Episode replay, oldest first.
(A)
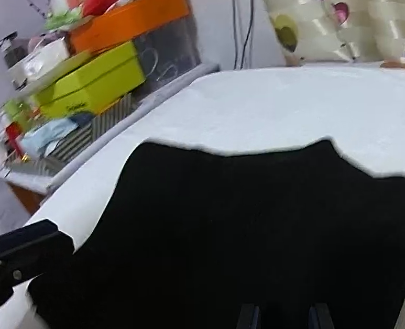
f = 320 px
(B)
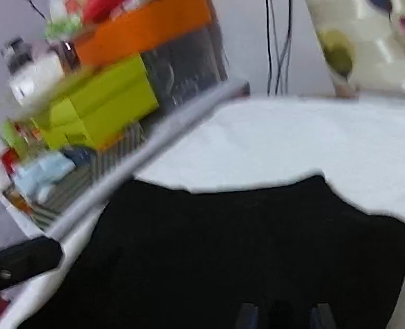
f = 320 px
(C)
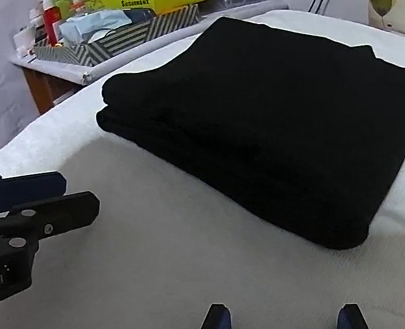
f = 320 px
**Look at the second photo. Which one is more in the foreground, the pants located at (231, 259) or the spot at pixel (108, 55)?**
The pants located at (231, 259).

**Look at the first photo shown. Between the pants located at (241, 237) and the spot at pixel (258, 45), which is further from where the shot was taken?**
The spot at pixel (258, 45).

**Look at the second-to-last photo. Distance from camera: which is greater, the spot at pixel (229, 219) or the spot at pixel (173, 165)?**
The spot at pixel (173, 165).

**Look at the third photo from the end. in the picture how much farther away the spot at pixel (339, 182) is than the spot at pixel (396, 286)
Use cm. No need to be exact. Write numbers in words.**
Seven centimetres.

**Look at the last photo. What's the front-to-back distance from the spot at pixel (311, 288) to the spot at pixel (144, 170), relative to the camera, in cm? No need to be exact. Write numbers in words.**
Nine centimetres.

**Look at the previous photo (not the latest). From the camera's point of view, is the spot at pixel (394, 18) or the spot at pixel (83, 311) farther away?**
The spot at pixel (394, 18).

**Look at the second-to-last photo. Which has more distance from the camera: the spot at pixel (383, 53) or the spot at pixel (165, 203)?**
The spot at pixel (383, 53).

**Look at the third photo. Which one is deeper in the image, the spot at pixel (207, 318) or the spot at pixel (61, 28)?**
The spot at pixel (61, 28).

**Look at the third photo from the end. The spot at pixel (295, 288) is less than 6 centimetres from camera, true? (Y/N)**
N.

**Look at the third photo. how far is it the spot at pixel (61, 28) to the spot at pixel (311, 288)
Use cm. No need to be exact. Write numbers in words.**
Sixty-two centimetres.

